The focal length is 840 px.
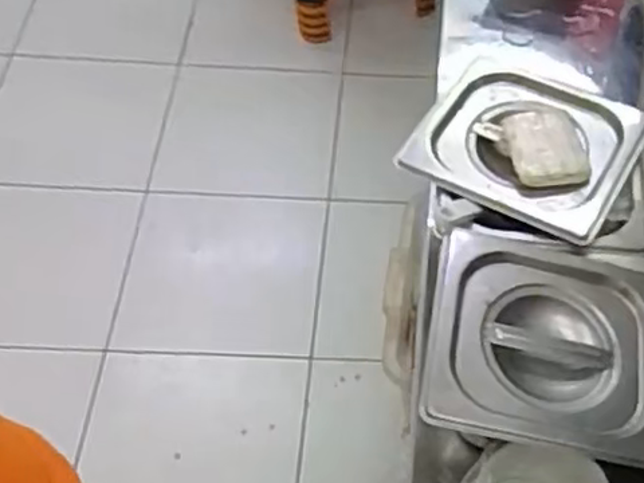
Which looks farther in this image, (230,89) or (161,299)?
(230,89)

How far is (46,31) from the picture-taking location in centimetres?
245.8

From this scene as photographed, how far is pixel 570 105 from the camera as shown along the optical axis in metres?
0.739

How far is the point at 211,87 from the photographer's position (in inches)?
91.75

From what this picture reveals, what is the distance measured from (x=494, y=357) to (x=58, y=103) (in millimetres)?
1988

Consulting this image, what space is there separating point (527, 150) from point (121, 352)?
1274mm

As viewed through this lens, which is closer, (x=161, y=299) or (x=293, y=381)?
(x=293, y=381)

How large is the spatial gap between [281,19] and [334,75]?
25.1 cm

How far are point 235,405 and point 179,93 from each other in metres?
0.968

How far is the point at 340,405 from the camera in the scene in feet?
5.475

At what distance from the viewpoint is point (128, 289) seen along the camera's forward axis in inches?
76.00

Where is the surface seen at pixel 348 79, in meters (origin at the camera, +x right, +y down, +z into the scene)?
(0.074, -0.415, 2.235)

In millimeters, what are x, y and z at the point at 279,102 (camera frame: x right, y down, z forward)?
(-101, -355, 2259)

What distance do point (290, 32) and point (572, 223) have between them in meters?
1.807

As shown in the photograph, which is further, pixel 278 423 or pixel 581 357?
pixel 278 423

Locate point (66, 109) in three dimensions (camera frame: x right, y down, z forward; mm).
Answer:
(-647, -334, 2351)

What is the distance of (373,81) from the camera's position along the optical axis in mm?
2195

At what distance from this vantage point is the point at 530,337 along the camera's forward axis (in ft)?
1.966

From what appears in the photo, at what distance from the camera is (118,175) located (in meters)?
2.114

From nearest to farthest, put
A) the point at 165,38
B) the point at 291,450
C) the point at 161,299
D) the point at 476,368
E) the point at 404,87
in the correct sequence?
1. the point at 476,368
2. the point at 291,450
3. the point at 161,299
4. the point at 404,87
5. the point at 165,38

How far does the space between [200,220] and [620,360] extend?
5.005 ft

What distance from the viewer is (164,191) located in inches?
81.71

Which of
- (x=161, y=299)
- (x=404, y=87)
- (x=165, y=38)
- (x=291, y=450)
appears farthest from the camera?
(x=165, y=38)
